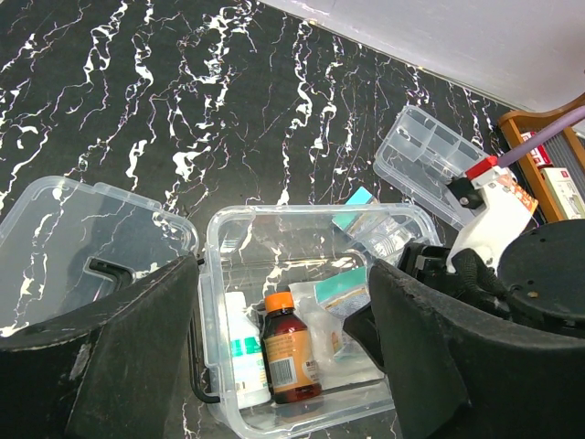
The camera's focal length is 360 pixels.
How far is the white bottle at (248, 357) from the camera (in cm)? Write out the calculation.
Physical size ≈ 9.8 cm
Edges: (239, 292), (255, 404)
Size in the image = sqrt((255 - 239)^2 + (404 - 292)^2) = 113 px
Distance = focal length * physical size / size in the image = 360 * 9.8 / 113 = 31.2 cm
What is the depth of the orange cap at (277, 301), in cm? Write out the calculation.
Physical size ≈ 2.6 cm
Edges: (265, 304), (291, 299)
Size in the image = sqrt((291 - 265)^2 + (304 - 299)^2) = 26 px
Distance = focal length * physical size / size in the image = 360 * 2.6 / 26 = 36.0 cm
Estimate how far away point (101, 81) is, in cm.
42.6
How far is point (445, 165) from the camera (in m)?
0.551
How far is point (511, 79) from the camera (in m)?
0.699
